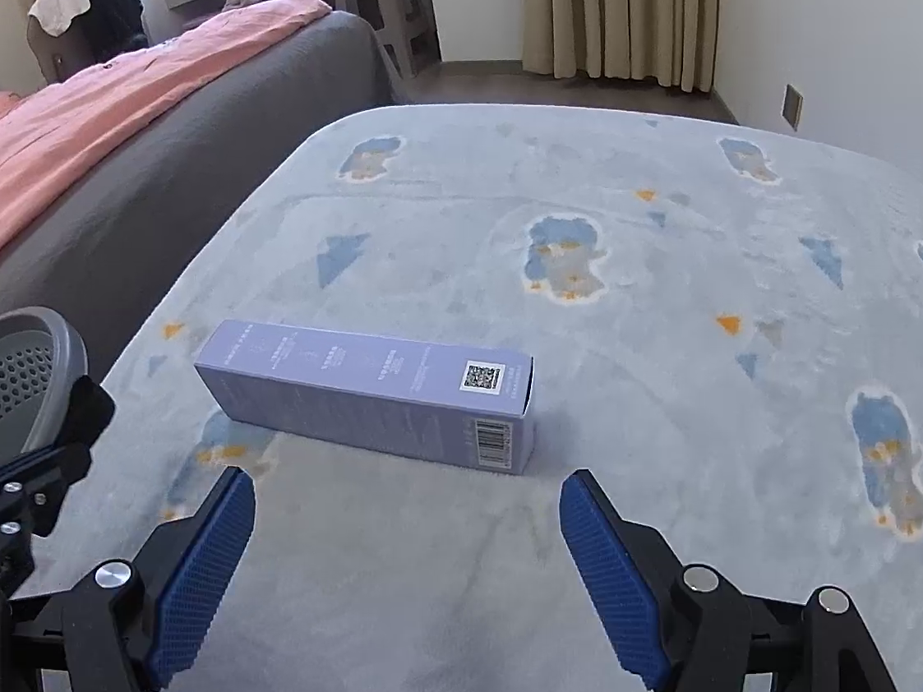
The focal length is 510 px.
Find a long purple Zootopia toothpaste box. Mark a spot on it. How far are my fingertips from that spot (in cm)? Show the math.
Where the fingertips would meet: pixel (413, 483), depth ≈ 12.9 cm
Long purple Zootopia toothpaste box: pixel (450, 404), depth ≈ 18.4 cm
Ahead = object depth − fingertip depth = 18.4 − 12.9 = 5.5 cm
Right of the fingertips ≈ 1.4 cm
Down from the fingertips ≈ -1.5 cm
Distance = √(ahead² + right² + down²) = √(5.5² + 1.4² + (-1.5)²) = 5.9 cm
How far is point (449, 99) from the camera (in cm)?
162.2
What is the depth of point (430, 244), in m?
0.324
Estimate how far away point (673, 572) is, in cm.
7.5
